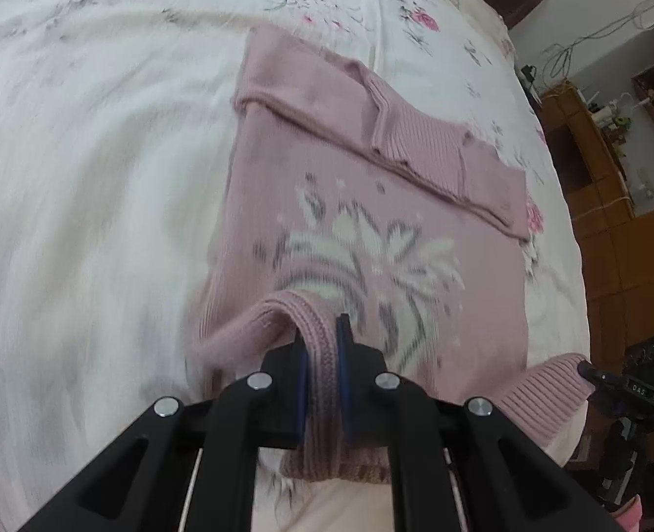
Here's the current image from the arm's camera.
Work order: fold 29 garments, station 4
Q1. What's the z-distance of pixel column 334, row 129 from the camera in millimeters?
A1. about 295 mm

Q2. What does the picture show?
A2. A black gripper holds part of a pink knitted sweater with a floral pattern, which is lying on a white floral cover, with another black gripper at the right.

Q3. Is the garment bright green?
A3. No, the garment is pale pink.

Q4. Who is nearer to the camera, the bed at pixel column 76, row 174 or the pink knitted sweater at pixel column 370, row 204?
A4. the bed

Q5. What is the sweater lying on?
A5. The sweater is lying on a white cover with a floral print.

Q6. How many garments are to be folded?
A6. 29 garments

